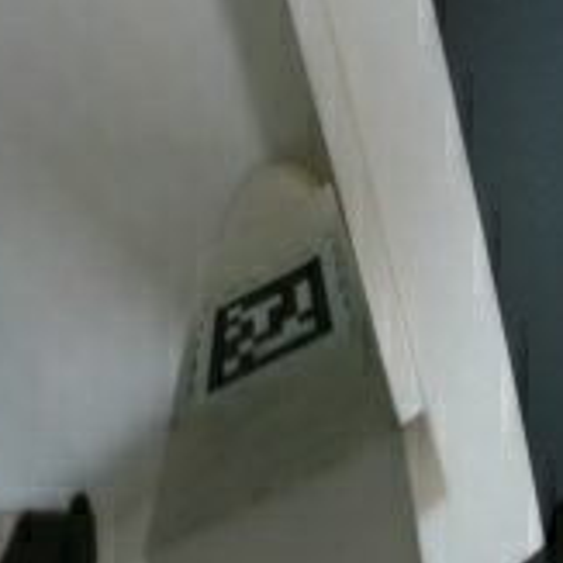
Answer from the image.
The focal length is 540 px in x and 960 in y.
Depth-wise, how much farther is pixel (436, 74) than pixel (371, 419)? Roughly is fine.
approx. 0.05m
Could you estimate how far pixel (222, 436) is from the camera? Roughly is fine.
approx. 0.08m
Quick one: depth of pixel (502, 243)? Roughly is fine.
approx. 0.15m
